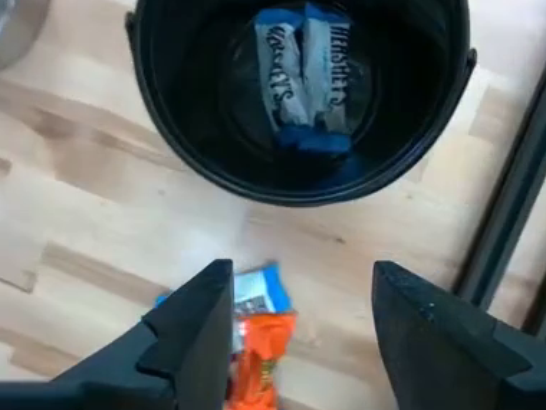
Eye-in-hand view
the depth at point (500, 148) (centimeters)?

31.4cm.

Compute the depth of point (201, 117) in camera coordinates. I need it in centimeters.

About 28.9cm.

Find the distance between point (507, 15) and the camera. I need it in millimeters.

Point (507, 15) sits about 307mm away.

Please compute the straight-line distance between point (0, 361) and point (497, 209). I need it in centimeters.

~37.4cm

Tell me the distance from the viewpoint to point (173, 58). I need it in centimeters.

That's 24.4cm.

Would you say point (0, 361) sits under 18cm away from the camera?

No.

